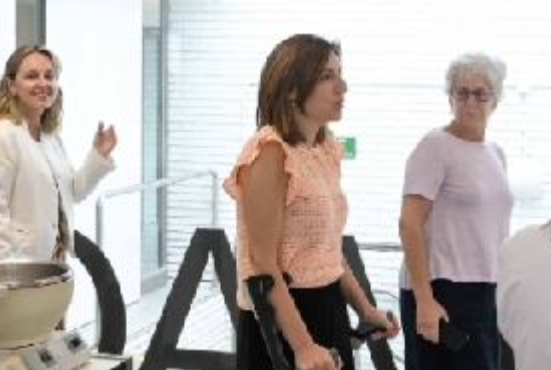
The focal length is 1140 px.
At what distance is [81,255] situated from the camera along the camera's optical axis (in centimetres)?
433

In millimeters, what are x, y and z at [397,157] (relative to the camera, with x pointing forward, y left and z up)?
(5911, -625, 143)

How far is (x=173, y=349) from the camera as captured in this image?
14.0 ft

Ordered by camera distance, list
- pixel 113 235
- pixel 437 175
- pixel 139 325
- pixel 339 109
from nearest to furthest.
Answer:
pixel 339 109
pixel 437 175
pixel 139 325
pixel 113 235

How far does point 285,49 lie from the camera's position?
270 centimetres

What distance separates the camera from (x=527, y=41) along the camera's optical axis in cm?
584

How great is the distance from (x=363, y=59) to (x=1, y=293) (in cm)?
395

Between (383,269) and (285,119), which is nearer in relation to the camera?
(285,119)

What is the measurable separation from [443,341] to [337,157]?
765 mm

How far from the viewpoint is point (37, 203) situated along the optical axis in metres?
3.57

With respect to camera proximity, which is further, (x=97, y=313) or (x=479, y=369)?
(x=97, y=313)

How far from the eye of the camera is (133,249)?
669cm

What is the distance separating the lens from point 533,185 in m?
5.72

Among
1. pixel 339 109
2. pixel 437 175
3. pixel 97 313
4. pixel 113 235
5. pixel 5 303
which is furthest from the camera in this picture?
pixel 113 235

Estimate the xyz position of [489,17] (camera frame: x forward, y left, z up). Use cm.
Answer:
(578, -106, 84)

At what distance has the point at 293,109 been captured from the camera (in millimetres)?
2684

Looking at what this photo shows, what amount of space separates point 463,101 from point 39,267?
1.44 metres

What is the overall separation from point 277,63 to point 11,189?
1229 mm

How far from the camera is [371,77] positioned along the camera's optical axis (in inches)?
234

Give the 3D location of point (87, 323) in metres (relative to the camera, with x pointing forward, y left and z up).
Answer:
(6.02, 1.00, -0.73)

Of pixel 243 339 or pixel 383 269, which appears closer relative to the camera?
pixel 243 339

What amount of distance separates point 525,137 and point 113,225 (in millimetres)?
2315

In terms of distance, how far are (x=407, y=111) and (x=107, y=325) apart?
2251 millimetres
